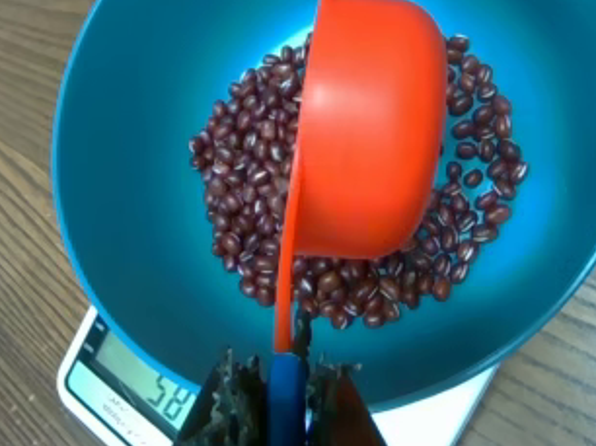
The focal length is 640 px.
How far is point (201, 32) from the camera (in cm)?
23.6
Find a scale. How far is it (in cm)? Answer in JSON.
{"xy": [121, 396], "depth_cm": 26.0}
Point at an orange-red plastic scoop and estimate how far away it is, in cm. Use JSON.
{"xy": [372, 90], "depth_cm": 13.9}
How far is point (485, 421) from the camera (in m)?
0.227
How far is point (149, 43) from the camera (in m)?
0.223
